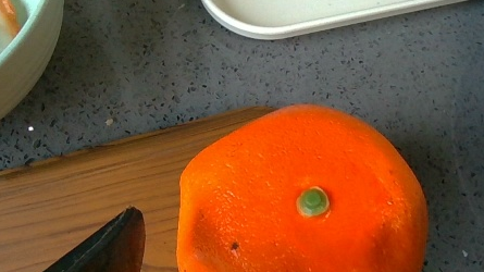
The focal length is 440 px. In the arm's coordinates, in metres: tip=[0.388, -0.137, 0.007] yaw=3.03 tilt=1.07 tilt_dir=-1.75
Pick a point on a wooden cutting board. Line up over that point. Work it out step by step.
Wooden cutting board: at (0, 226)
Where the gripper would land: (314, 224)
Gap right in the picture ≈ -0.095 m
Gap up in the picture ≈ 0.013 m
Picture right, in the arm's axes = (cos(yaw), sin(yaw)) = (cos(3.03), sin(3.03)) = (-0.994, 0.111)
Picture up, in the arm's axes = (-sin(yaw), cos(yaw)) = (-0.111, -0.994)
Move = gap right × picture right + gap up × picture up = -0.095 × (-0.994, 0.111) + 0.013 × (-0.111, -0.994) = (0.093, -0.023) m
Goal = tip + move = (0.388, -0.137) + (0.093, -0.023) = (0.481, -0.160) m
Distance to move = √(0.093² + (-0.023)²) = 0.096 m
Lined up to begin with (within 0.02 m)? 0.096 ≥ 0.02, so no
